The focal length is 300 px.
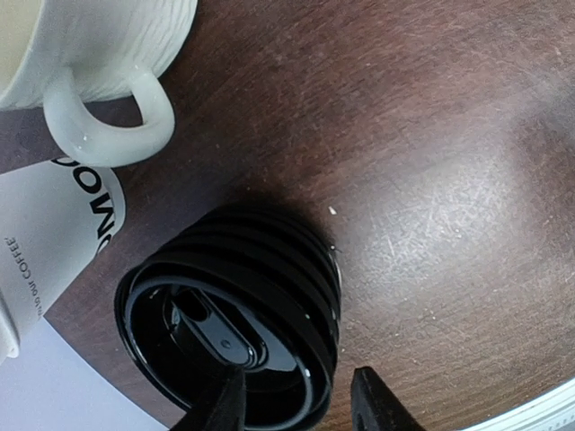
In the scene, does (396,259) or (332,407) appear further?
(332,407)

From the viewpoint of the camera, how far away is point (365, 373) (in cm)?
8.2

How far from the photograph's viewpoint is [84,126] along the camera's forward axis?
79 mm

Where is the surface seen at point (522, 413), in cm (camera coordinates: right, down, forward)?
(24.3, 20.2, 21.7)

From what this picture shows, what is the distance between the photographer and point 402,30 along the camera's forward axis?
0.111 meters

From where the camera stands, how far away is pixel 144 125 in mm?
111

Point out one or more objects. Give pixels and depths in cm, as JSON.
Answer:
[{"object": "lettered white paper cup", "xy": [53, 233], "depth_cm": 11.2}, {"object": "cream mug", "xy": [108, 54], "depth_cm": 8.6}]

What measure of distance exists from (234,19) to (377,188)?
0.358ft

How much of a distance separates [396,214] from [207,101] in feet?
0.369

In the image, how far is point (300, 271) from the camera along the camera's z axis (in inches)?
4.16

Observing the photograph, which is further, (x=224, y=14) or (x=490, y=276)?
(x=490, y=276)

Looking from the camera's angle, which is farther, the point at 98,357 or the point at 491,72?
the point at 98,357

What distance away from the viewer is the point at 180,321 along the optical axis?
0.415 feet

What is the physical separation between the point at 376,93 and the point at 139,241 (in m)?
0.170

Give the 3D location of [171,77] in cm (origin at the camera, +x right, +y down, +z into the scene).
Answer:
(-6.5, -7.6, 13.6)

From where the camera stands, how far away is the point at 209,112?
14.2 cm

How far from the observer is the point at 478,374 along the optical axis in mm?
195

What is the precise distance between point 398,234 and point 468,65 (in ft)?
0.309
